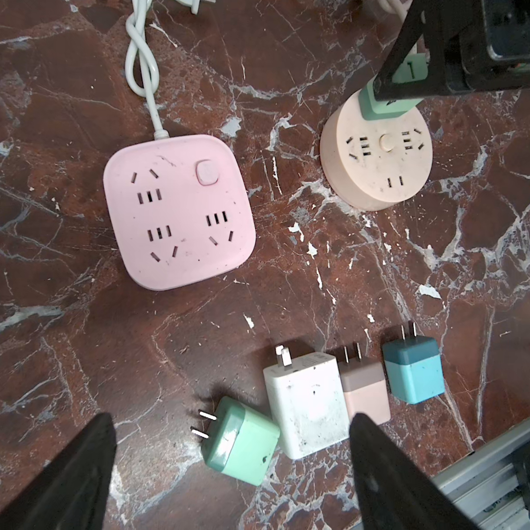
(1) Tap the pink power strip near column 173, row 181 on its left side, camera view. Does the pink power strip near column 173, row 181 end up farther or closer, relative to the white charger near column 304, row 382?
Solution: closer
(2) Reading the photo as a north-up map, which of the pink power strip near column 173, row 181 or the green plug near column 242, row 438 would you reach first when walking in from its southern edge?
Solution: the green plug
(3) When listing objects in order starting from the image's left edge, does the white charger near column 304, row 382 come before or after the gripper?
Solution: after
